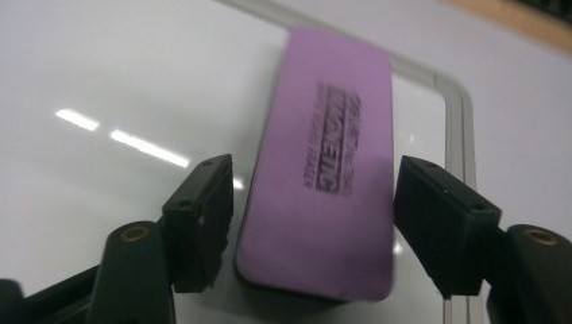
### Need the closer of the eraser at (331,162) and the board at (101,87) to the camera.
the eraser

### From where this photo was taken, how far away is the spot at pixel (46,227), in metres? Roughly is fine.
0.10 m

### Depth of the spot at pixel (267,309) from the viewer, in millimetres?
107 mm

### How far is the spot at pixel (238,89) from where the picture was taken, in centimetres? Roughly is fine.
14 cm

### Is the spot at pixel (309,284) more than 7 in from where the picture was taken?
no

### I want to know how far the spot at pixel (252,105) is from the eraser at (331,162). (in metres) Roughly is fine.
0.06 m

